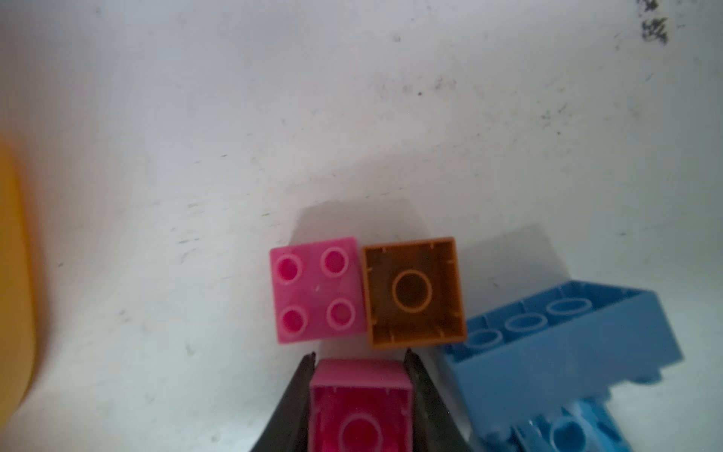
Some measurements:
[request] Listing the stud-up pink brick at (314, 270) and the blue lego at (546, 352) by position from left to right, someone accidentally reversed the order. Which ended up first, the stud-up pink brick at (314, 270) or the blue lego at (546, 352)? Return JSON.
[reply] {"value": "the blue lego"}
[request] A box must be placed so both the stud-up pink brick at (314, 270) and the blue lego at (546, 352) are to its left in the image. Which one should it sit just beside, the stud-up pink brick at (314, 270) or the blue lego at (546, 352)? Return JSON.
[reply] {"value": "the blue lego"}
[request] Treating the image as a 2D array with row 0 at the bottom, is the blue lego at (546, 352) in a lower-numbered row than the stud-up pink brick at (314, 270)? Return JSON.
[reply] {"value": "yes"}
